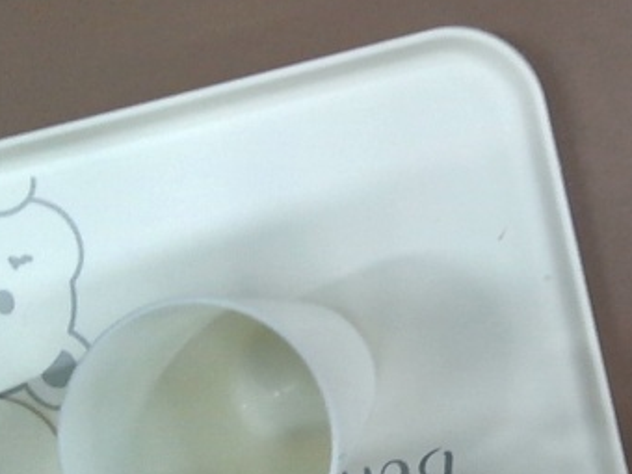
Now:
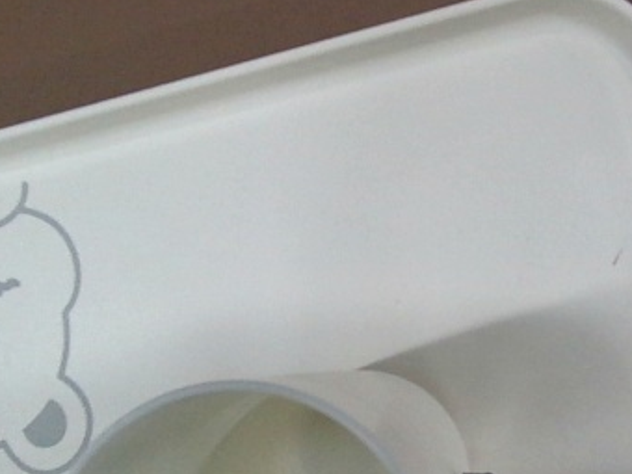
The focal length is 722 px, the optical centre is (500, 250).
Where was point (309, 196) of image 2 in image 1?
[266, 189]
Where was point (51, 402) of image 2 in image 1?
[63, 352]
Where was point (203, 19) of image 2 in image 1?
[177, 47]
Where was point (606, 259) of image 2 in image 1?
[494, 236]
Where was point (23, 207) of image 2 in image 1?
[32, 197]
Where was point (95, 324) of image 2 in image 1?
[97, 290]
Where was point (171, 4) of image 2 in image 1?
[150, 34]
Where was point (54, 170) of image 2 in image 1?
[58, 168]
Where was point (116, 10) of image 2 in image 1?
[104, 38]
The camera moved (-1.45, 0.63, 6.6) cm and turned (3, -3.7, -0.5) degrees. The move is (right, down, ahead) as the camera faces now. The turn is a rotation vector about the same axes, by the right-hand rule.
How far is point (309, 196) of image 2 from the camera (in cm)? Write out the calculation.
In image 1: (266, 189)
Lens distortion: small
With the camera's turn undone = (266, 189) rotated by (-3, 3.7, 0.5) degrees = (318, 226)
Disparity in y = 226 - 196 = 30 px
Pixels from centre = 226 - 250 = -24 px
Depth = (focal length * move down - pixels from centre * move ahead) / disparity = (722 * 0.63 - (-24) * 6.6) / 30 = (454.86 - (-158.4)) / 30 = 613.26 / 30 = 20.4 cm
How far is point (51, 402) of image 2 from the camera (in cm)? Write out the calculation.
In image 1: (63, 352)
Lens distortion: too large to triangulate
Depth ≈ 21.8 cm
